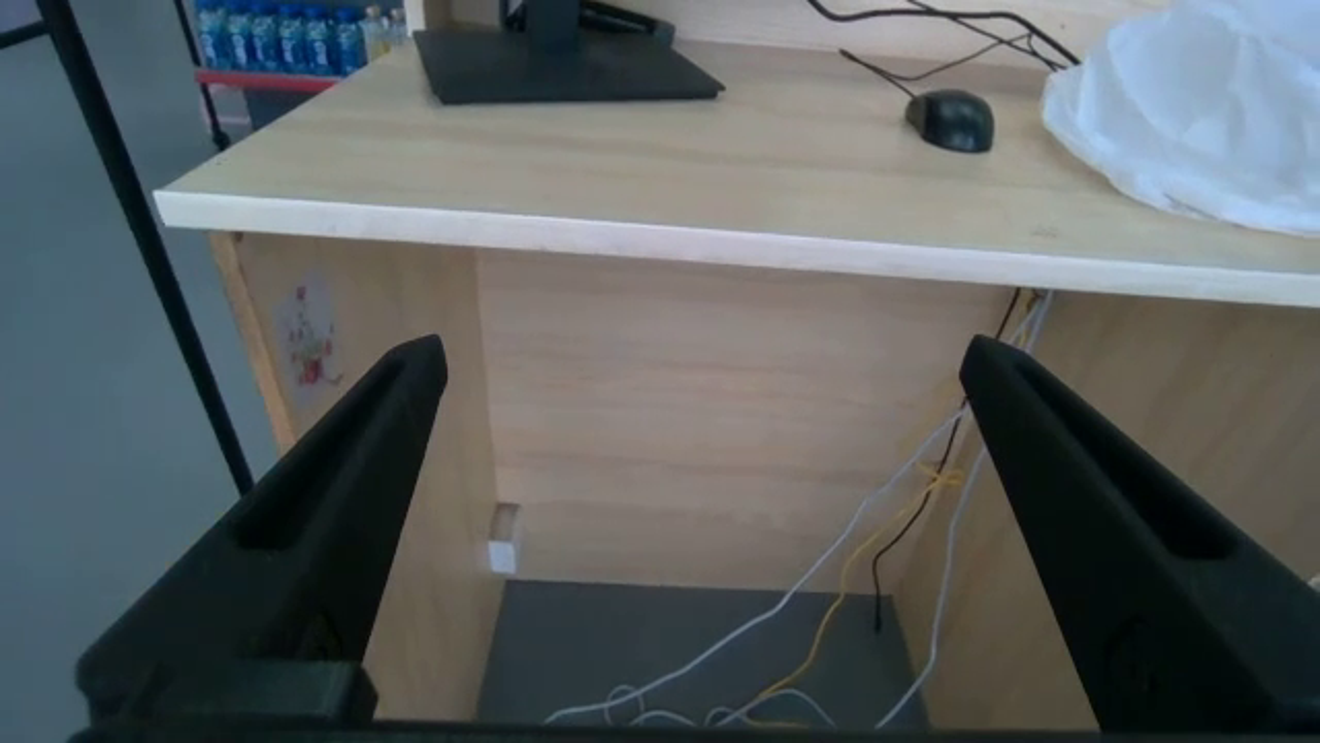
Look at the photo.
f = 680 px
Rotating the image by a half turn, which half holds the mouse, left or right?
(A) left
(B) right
(A) left
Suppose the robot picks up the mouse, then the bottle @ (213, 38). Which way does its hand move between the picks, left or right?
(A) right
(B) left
(B) left
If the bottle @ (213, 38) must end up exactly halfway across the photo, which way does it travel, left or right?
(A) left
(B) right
(B) right
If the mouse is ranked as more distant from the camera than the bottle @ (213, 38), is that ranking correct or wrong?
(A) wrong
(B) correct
(A) wrong
